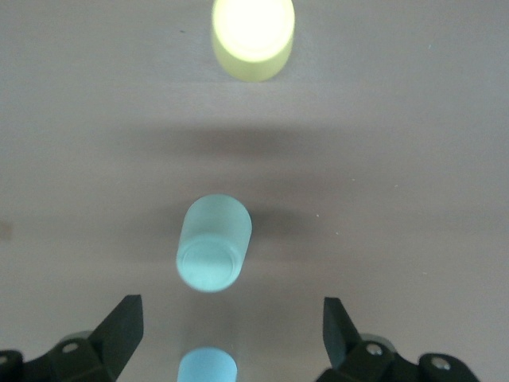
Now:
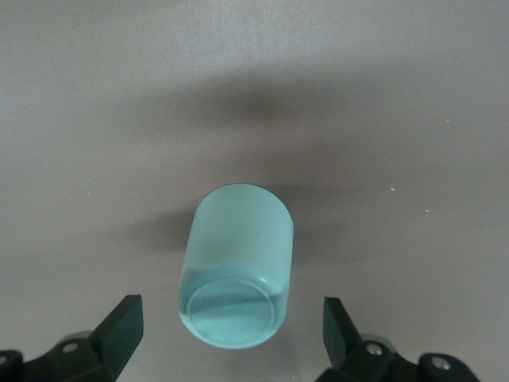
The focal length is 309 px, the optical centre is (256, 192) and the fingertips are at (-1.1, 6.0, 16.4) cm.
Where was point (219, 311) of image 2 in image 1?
[201, 262]
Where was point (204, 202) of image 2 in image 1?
[194, 204]
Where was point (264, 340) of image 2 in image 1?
[227, 285]
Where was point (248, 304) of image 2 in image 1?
[219, 260]
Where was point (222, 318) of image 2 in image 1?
[202, 267]
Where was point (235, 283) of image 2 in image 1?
[213, 245]
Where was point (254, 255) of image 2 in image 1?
[226, 232]
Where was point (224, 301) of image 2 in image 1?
[205, 257]
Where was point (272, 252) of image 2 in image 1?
[236, 234]
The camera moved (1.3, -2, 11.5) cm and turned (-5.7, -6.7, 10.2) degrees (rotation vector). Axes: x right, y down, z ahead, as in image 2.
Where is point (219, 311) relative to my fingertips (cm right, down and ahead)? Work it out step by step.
Match in image 1: (201, 262)
Lens distortion: small
Without the rotation = (201, 262) rotated by (5.7, 6.7, -10.2) degrees = (248, 235)
Parallax in y = 235 - 311 = -76 px
Pixels from centre = 235 - 192 = 43 px
Depth = (focal length * move down - pixels from centre * move ahead) / parallax = (309 * (-2) - 43 * 11.5) / (-76) = (-618 - 494.5) / (-76) = -1112.5 / (-76) = 14.6 cm
Right of the camera = (x - centre x) * depth / focal length = (219 - 256) * 14.6 / 309 = -1.7 cm
Down from the camera = (y - centre y) * depth / focal length = (311 - 192) * 14.6 / 309 = 5.6 cm
Offset = (right, down, depth) - fingertips = (-1.7, 5.6, 14.6) - (-1.1, 6.0, 16.4) = (-0.6, -0.4, -1.8) cm
Between the fingers? yes
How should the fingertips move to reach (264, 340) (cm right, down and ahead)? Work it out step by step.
Match in image 1: (227, 285)
Lens distortion: small
Without the rotation = (227, 285) rotated by (5.7, 6.7, -10.2) degrees = (277, 253)
Parallax in y = 253 - 340 = -87 px
Pixels from centre = 253 - 192 = 61 px
Depth = (focal length * move down - pixels from centre * move ahead) / parallax = (309 * (-2) - 61 * 11.5) / (-87) = (-618 - 701.5) / (-87) = -1319.5 / (-87) = 15.2 cm
Right of the camera = (x - centre x) * depth / focal length = (264 - 256) * 15.2 / 309 = 0.4 cm
Down from the camera = (y - centre y) * depth / focal length = (340 - 192) * 15.2 / 309 = 7.3 cm
Offset = (right, down, depth) - fingertips = (0.4, 7.3, 15.2) - (-1.1, 6.0, 16.4) = (1.5, 1.3, -1.2) cm
Between the fingers? maybe
